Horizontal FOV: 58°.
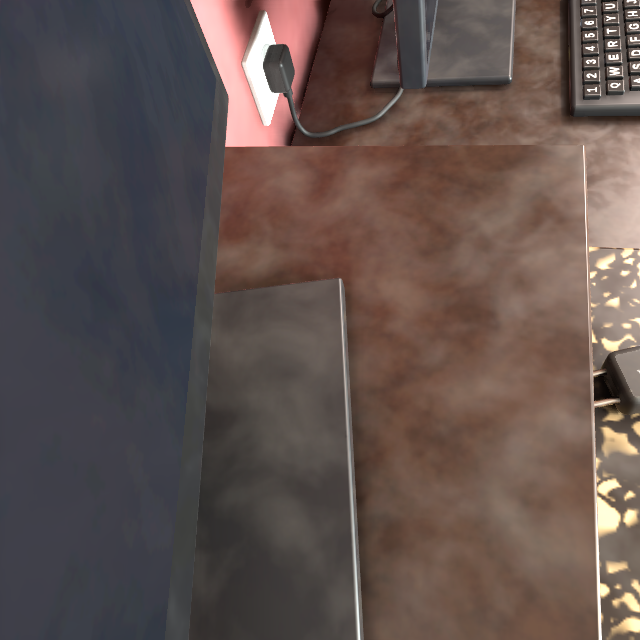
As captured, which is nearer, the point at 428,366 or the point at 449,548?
the point at 449,548

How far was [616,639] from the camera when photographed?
30.7cm

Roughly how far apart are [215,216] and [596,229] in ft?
1.429

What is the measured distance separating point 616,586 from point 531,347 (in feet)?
0.483

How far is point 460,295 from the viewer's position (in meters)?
0.309

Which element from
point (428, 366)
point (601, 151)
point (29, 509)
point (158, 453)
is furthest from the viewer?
point (601, 151)

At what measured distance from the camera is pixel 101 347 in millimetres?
168

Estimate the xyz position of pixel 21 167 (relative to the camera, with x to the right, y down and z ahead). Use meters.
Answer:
(-0.072, -0.037, 0.141)

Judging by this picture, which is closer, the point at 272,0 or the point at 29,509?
the point at 29,509

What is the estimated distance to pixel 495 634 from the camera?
0.765 ft

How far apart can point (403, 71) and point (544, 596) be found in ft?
1.426

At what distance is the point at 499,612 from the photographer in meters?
0.236

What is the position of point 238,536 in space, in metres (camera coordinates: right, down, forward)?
(-0.036, 0.096, 0.259)

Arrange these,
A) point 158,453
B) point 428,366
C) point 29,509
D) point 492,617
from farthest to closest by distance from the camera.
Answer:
point 428,366 > point 492,617 > point 158,453 > point 29,509

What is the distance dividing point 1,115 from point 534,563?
0.246 m

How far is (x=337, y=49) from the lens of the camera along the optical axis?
2.568 feet

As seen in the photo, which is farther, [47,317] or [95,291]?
[95,291]

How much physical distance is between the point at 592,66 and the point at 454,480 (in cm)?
57.9

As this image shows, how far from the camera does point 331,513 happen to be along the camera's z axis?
0.840 ft

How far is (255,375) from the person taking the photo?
0.971 feet

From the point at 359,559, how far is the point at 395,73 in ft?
2.050

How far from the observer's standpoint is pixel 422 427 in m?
0.279

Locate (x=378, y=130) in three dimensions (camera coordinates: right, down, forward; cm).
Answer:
(7.0, -22.7, 69.6)
